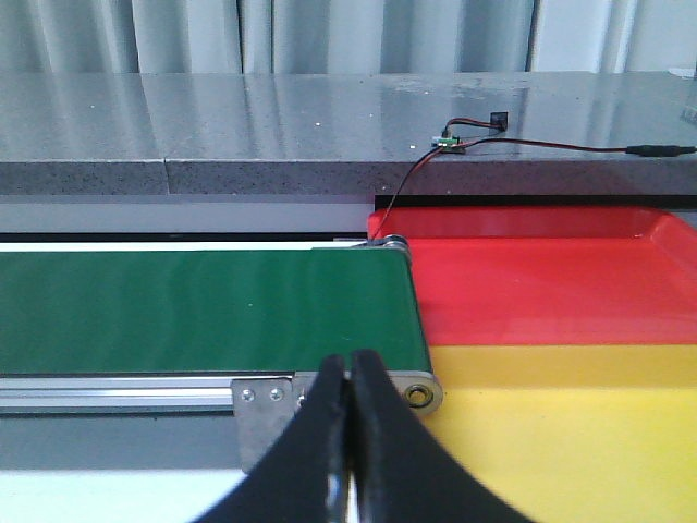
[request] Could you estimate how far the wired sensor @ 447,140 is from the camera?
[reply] About 594 millimeters
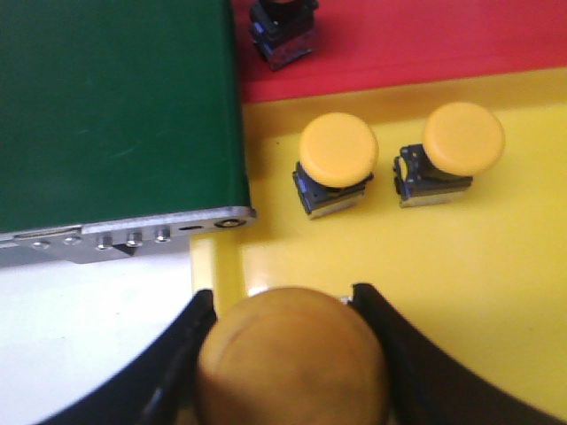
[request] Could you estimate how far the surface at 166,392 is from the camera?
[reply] About 70 millimeters
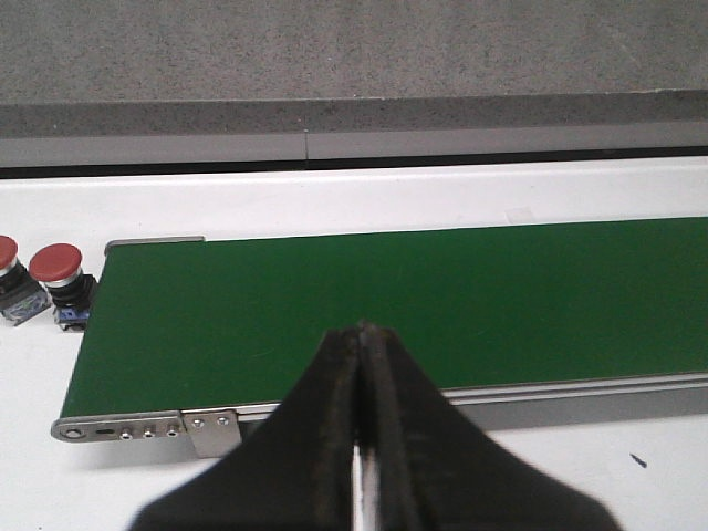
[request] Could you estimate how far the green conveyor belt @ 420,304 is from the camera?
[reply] About 409 millimeters
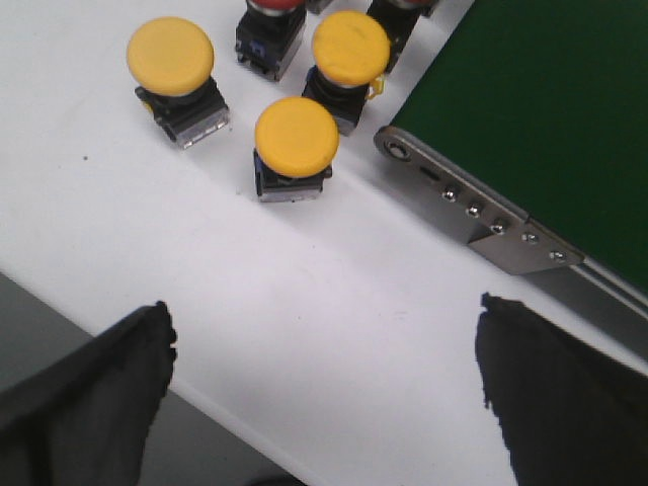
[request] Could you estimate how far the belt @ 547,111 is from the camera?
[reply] About 248 millimeters
